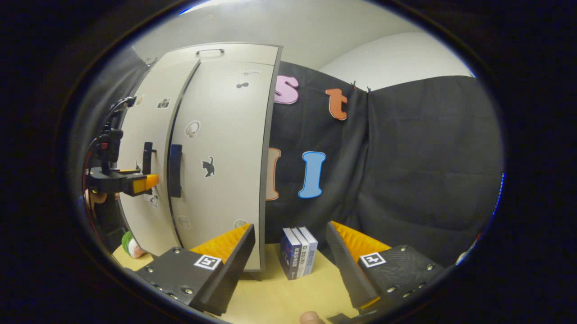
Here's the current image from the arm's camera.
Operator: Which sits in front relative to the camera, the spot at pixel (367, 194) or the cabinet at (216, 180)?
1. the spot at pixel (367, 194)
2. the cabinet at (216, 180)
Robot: 2.
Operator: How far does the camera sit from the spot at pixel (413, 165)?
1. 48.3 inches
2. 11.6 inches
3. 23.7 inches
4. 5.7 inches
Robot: 3.
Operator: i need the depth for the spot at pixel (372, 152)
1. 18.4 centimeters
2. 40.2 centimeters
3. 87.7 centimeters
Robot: 3.
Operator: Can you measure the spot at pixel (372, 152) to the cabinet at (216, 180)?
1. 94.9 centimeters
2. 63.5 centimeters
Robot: 1.
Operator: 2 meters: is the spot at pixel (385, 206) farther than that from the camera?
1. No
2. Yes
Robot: 1.
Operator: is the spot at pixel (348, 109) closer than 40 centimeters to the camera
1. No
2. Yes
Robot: 1.
